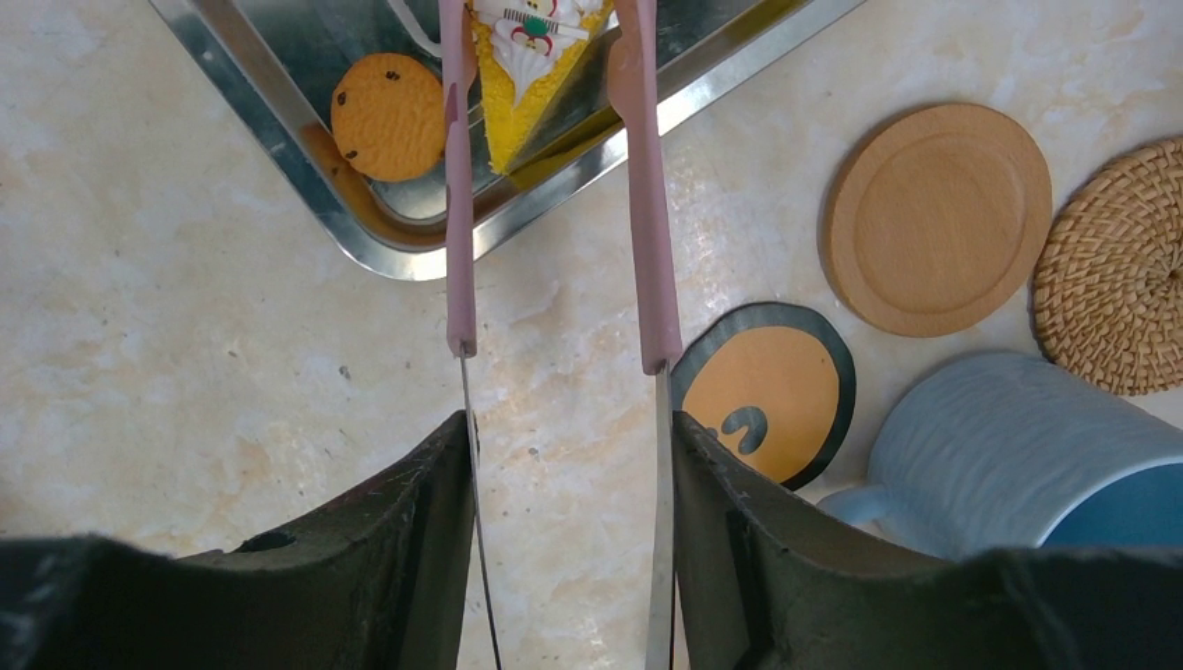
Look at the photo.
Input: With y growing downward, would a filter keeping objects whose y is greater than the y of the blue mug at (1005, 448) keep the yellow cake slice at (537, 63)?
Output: No.
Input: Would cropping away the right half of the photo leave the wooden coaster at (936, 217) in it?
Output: No.
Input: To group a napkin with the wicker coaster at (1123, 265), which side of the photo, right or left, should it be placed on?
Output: Right.
